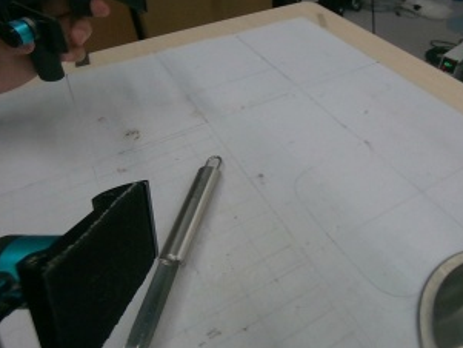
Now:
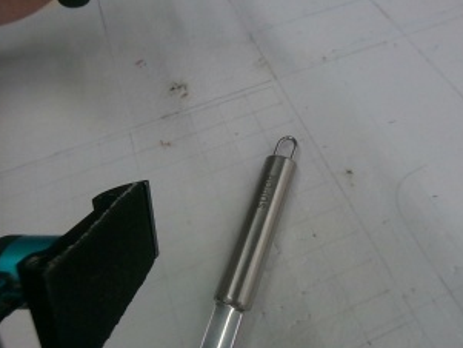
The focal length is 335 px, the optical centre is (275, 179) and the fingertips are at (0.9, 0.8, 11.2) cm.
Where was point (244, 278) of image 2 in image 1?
[182, 242]
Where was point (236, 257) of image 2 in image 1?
[175, 230]
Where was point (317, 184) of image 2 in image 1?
[237, 185]
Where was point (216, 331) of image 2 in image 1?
[161, 284]
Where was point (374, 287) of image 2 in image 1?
[279, 244]
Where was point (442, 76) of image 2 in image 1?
[326, 112]
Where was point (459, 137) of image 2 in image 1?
[338, 147]
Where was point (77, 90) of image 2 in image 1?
[49, 141]
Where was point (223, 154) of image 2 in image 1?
[167, 172]
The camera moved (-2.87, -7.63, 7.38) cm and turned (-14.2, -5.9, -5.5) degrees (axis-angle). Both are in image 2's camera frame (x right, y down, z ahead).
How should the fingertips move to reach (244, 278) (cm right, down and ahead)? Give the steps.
Same point in image 1: (182, 242)
Lens distortion: small
Without the rotation = (182, 242) rotated by (14.2, 5.9, 5.5) degrees = (218, 151)
Parallax in y = 151 − 278 = -127 px
Pixels from centre = 151 − 179 = -28 px
Depth = (focal length × move down − pixels from centre × move ahead) / parallax = (335 × (-7.63) − (-28) × 7.38) / (-127) = (-2556.05 − (-206.64)) / (-127) = -2349.41 / (-127) = 18.5 cm
Right of the camera = (x − centre x) × depth / focal length = (244 − 275) × 18.5 / 335 = -1.7 cm
Down from the camera = (y − centre y) × depth / focal length = (278 − 179) × 18.5 / 335 = 5.5 cm
Offset = (right, down, depth) − fingertips = (-1.7, 5.5, 18.5) − (0.9, 0.8, 11.2) = (-2.6, 4.7, 7.3) cm
Between the fingers? no
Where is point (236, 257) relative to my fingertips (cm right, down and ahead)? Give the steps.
Same point in image 1: (175, 230)
Lens distortion: small
Without the rotation = (175, 230) rotated by (14.2, 5.9, 5.5) degrees = (212, 138)
Parallax in y = 138 − 257 = -119 px
Pixels from centre = 138 − 179 = -41 px
Depth = (focal length × move down − pixels from centre × move ahead) / parallax = (335 × (-7.63) − (-41) × 7.38) / (-119) = (-2556.05 − (-302.58)) / (-119) = -2253.47 / (-119) = 18.9 cm
Right of the camera = (x − centre x) × depth / focal length = (236 − 275) × 18.9 / 335 = -2.2 cm
Down from the camera = (y − centre y) × depth / focal length = (257 − 179) × 18.9 / 335 = 4.4 cm
Offset = (right, down, depth) − fingertips = (-2.2, 4.4, 18.9) − (0.9, 0.8, 11.2) = (-3.1, 3.6, 7.7) cm
Between the fingers? no
